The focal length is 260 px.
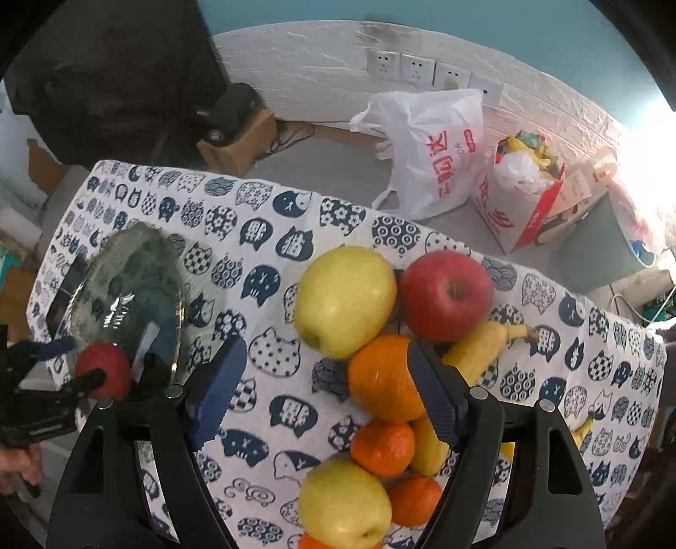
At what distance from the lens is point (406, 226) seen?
21.6cm

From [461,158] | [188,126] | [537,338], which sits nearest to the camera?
[537,338]

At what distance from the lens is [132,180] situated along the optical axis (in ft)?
1.054

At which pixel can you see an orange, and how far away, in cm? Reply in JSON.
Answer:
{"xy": [382, 378], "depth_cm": 14.5}

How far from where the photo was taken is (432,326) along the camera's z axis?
0.157 metres

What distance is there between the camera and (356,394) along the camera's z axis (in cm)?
15.6

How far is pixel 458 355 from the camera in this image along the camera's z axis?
17.0 cm

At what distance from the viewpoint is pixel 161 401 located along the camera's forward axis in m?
0.063

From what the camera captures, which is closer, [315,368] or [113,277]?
[315,368]

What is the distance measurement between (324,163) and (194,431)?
2.622ft

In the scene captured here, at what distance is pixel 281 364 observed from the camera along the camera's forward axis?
19.6 cm

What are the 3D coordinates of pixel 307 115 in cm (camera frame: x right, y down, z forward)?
(-6.5, -52.4, 75.0)

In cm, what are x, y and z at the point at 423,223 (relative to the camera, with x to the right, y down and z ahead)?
(24.9, -13.0, 63.6)

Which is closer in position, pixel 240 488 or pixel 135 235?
pixel 240 488

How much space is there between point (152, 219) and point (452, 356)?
383 mm

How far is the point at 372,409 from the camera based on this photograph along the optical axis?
6.03 inches

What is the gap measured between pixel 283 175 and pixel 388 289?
70.1cm

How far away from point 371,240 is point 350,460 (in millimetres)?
179
